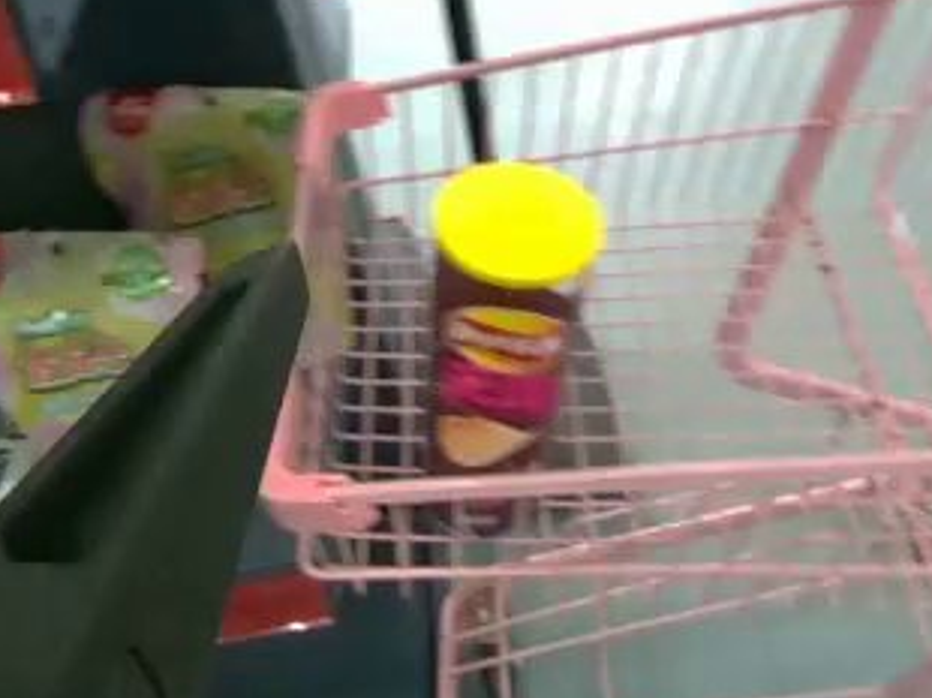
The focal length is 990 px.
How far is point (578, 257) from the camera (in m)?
0.394
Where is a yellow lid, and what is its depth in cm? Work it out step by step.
Position in the image: (518, 218)
Opposite edges: (434, 225), (602, 225)
Size in the image = 602 - 434 = 168 px
Physical size ≈ 6.8 cm
Distance from the camera = focal length * physical size / size in the image = 990 * 6.8 / 168 = 40.1 cm
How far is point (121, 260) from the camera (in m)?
0.558
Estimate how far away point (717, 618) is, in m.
1.095
